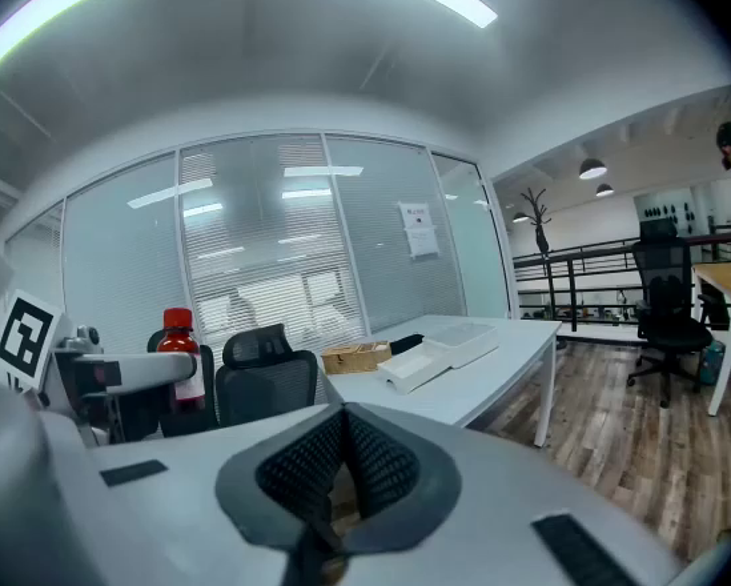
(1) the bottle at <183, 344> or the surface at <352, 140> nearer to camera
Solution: the bottle at <183, 344>
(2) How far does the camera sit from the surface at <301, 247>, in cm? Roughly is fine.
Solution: around 124 cm
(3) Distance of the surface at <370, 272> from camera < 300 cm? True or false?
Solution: true
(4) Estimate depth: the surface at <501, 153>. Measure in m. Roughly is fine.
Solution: around 1.98 m
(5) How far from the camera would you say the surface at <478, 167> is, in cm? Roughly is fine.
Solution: around 217 cm
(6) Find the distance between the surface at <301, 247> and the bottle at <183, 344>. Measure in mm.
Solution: around 1174 mm
